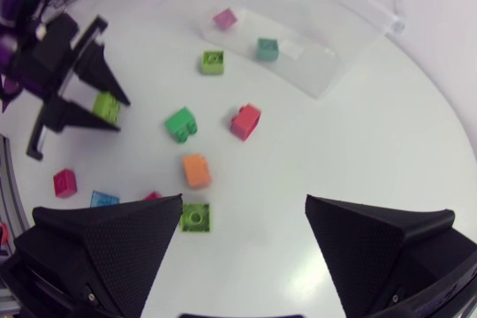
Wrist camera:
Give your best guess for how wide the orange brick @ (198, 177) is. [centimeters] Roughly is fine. I'd estimate 2 cm.
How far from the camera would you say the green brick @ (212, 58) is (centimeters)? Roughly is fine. The green brick @ (212, 58) sits about 27 cm away.
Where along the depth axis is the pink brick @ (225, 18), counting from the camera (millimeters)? Around 218 mm.
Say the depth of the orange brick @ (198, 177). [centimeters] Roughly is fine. Depth: 20 cm.
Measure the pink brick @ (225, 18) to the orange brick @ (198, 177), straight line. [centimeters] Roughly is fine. Looks like 20 cm.
